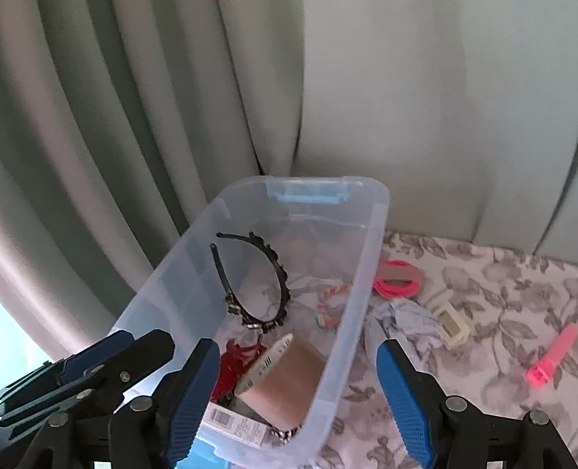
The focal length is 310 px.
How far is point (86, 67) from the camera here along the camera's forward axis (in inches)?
8.78

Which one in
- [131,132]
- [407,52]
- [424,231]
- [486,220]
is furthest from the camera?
[424,231]

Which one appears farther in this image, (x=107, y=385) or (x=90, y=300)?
(x=90, y=300)

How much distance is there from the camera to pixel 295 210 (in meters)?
0.398

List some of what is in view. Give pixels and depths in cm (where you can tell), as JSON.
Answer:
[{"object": "tape roll", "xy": [285, 379], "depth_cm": 23.7}, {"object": "headband", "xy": [260, 281], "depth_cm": 47.8}, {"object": "bangle", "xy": [399, 281]}, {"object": "container", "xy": [359, 305], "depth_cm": 21.4}, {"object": "clip", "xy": [552, 357]}, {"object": "curtain", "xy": [389, 63], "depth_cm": 28.1}]

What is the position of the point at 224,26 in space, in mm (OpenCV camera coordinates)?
(-86, -281, 333)

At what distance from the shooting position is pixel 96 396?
0.287 feet

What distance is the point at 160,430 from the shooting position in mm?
63

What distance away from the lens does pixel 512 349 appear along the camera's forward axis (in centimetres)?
28.7

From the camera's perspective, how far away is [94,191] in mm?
250

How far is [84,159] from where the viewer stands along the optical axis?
23.2cm

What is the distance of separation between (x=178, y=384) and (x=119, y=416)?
0.023m

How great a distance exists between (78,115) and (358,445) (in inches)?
17.69

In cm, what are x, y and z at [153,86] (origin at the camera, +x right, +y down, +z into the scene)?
(-15.9, -17.9, 30.5)

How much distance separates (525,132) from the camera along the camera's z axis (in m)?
0.259

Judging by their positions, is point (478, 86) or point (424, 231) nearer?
point (478, 86)

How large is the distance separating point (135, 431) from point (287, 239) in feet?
1.261

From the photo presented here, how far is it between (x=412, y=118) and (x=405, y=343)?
256 millimetres
